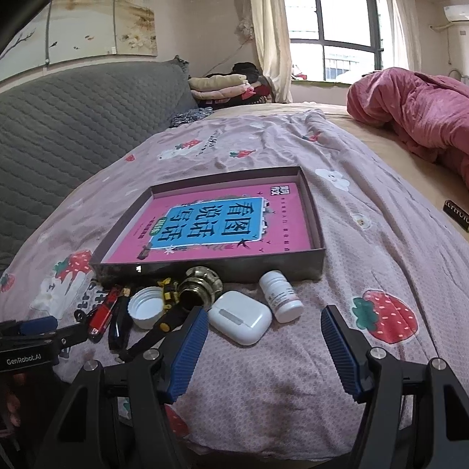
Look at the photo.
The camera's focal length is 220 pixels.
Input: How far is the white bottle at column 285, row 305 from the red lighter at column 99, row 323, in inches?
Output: around 8.5 inches
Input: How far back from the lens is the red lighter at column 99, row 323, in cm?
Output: around 19.5 centimetres
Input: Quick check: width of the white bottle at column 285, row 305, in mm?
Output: around 26 millimetres
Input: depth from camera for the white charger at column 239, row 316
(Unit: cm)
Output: around 19.2 centimetres
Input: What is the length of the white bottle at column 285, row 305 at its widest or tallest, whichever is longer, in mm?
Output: around 51 millimetres
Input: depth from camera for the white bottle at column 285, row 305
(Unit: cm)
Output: around 18.8 centimetres
